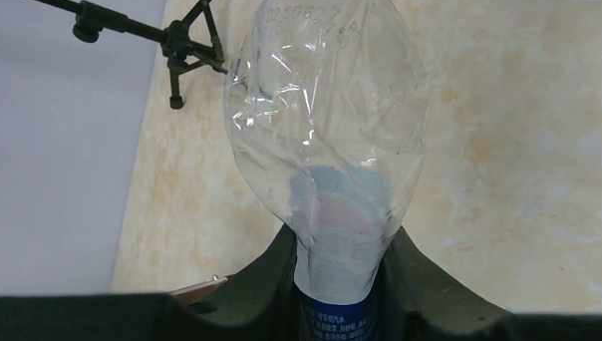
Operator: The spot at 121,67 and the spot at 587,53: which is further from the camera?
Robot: The spot at 121,67
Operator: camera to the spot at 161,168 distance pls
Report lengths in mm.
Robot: 609 mm
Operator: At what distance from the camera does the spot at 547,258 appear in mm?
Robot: 245 mm
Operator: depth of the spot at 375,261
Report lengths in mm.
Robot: 103 mm
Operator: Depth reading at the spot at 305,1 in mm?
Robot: 92 mm
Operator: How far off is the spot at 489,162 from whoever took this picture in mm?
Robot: 277 mm
